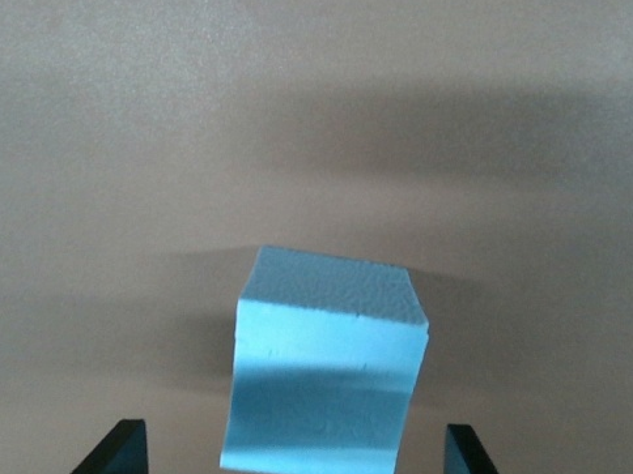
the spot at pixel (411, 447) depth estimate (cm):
22.3
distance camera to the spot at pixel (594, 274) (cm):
20.1
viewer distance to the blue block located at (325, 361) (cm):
14.6
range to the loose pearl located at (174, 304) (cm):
Not in this picture.
